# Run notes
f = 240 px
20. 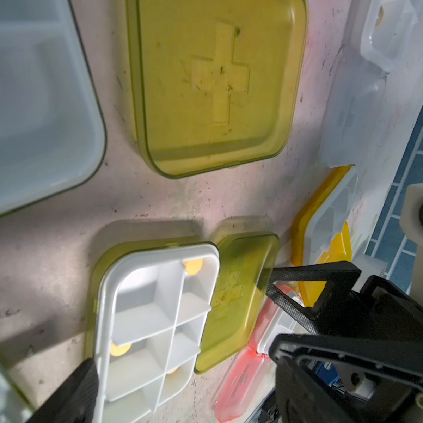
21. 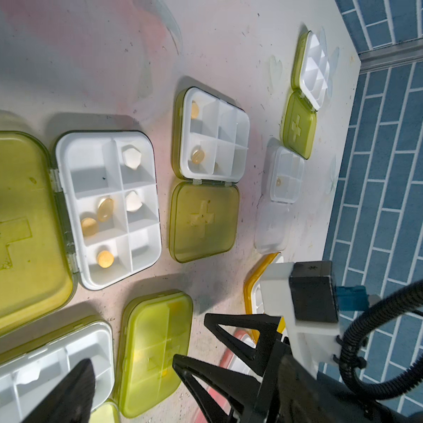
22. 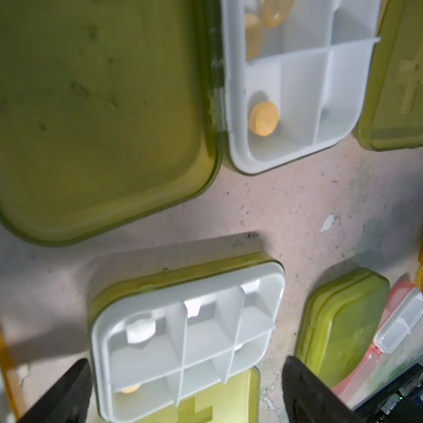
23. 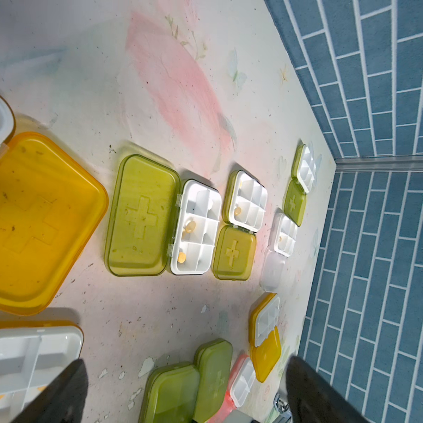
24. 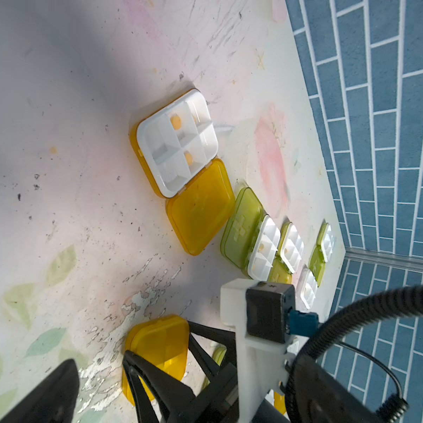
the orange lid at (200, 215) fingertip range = 19.4 cm
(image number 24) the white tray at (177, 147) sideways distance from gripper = 0.9 cm left
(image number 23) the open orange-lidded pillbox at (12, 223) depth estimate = 15.1 cm
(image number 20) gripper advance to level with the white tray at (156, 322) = 1.9 cm
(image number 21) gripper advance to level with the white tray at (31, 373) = 3.1 cm
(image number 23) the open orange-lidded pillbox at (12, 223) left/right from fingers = 11.1 cm left
